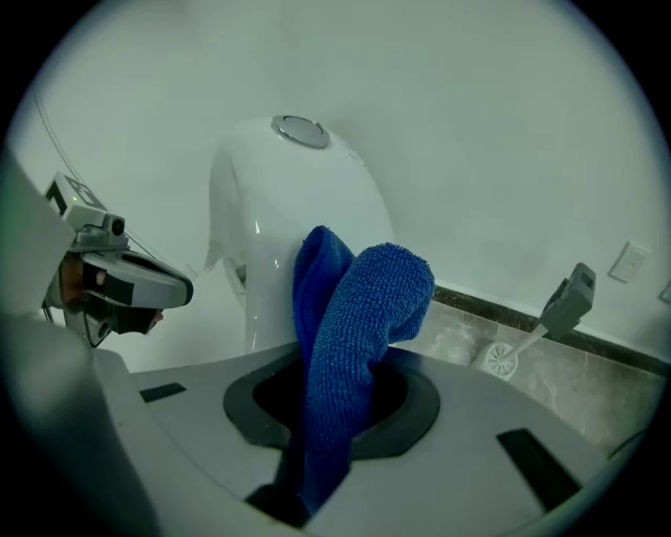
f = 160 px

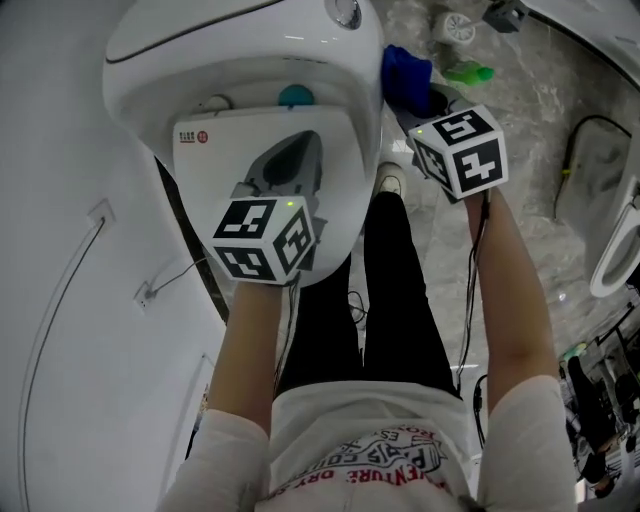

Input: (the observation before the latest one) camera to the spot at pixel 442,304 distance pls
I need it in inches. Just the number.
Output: 20.8
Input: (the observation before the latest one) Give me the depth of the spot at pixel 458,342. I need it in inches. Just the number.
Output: 16.4
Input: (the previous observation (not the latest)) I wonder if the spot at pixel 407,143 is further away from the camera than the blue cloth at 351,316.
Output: yes
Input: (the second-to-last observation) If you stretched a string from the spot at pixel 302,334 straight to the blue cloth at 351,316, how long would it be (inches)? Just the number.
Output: 1.3
